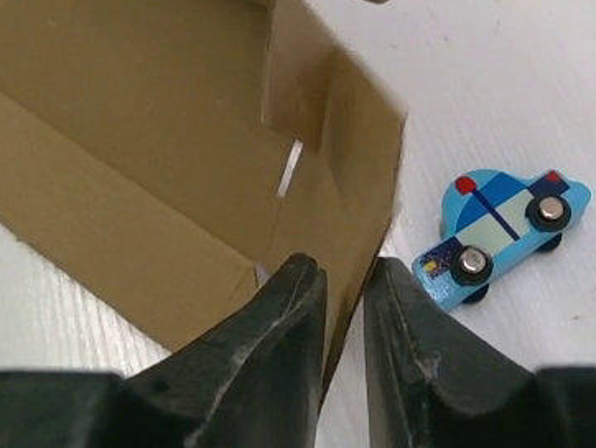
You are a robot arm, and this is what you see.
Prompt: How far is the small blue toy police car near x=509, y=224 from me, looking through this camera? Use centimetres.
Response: About 25.0 cm.

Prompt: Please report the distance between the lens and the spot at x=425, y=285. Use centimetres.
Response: About 24.6 cm.

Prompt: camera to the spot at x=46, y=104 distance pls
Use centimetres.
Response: About 28.1 cm.

